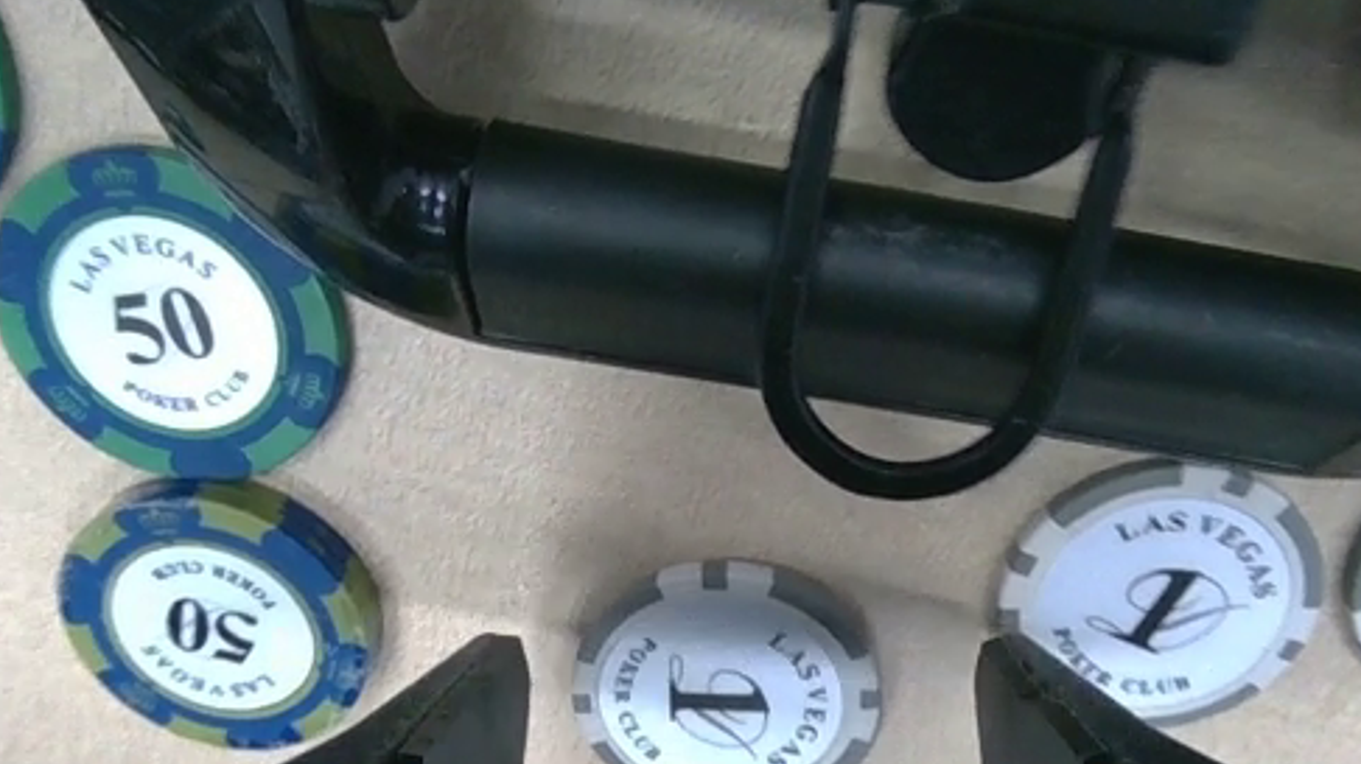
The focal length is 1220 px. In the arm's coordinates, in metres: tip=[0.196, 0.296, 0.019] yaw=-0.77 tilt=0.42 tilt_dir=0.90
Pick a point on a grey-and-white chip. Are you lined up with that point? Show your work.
Grey-and-white chip: pixel (723, 687)
Spot straight below the gripper: (753, 643)
Gap right in the image ≈ -0.003 m
Gap up in the image ≈ -0.007 m
Image right, in the arm's axes = (cos(yaw), sin(yaw)) = (cos(-0.77), sin(-0.77)) = (0.718, -0.696)
Image up, in the arm's axes = (-sin(yaw), cos(yaw)) = (0.696, 0.718)
Move = gap right · image right + gap up · image up = -0.003 · (0.718, -0.696) + (-0.007) · (0.696, 0.718) = (-0.007, -0.003) m
Goal = tip + move = (0.196, 0.296) + (-0.007, -0.003) = (0.189, 0.293) m
Distance to move = √((-0.007)² + (-0.003)²) = 0.008 m
Lined up (within 0.02 m)? 0.008 < 0.02, so yes
